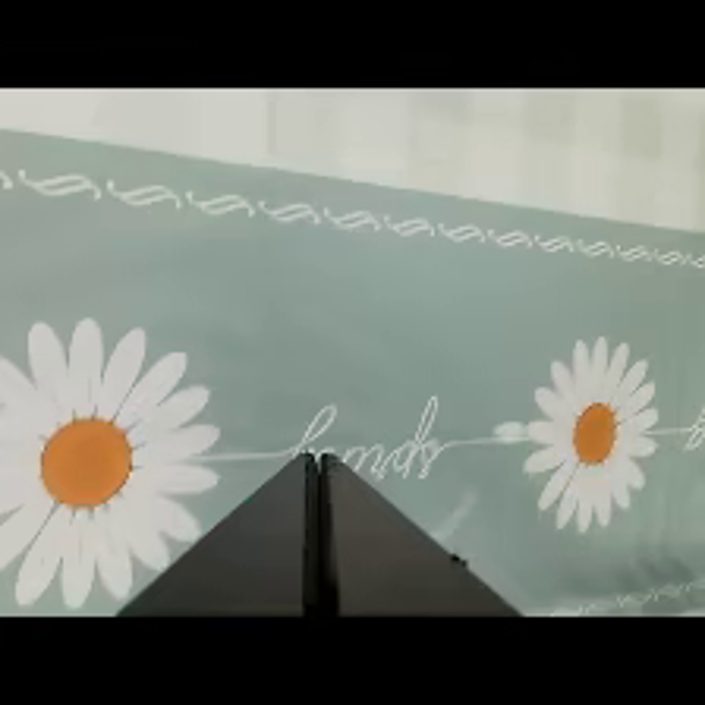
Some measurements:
> how far between the spot at pixel (454, 303) and the spot at pixel (649, 376)
In centimeters, please.
Looks like 17.6 cm.
> the spot at pixel (281, 350) further than 81 cm from cam
no
> Which one's nearer, the spot at pixel (180, 162) or the spot at pixel (454, 303)?
That's the spot at pixel (180, 162).
> Please tell me the depth of the spot at pixel (653, 291) as seen from the camera. In centimeters, please.
Approximately 50.1 cm.
> Estimate the distance that separates the spot at pixel (180, 162) and the spot at pixel (662, 555). In centimeters, please.
About 42.7 cm.
> how far is the spot at pixel (653, 291) from the spot at pixel (473, 199) in real life
In centimeters, please.
That's roughly 16.4 cm.
> Is the distance from the camera to the spot at pixel (473, 199) smaller than the distance from the camera to the spot at pixel (649, 376)?
yes
> What distance separates the spot at pixel (662, 555) from the camera in centimeters?
About 53.6 cm from the camera.
